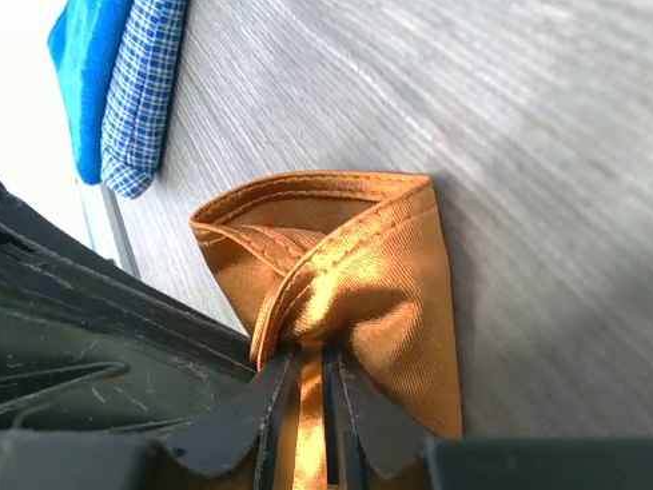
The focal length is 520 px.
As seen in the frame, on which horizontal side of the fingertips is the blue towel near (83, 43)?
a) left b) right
a
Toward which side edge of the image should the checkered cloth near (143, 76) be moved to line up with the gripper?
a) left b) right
b
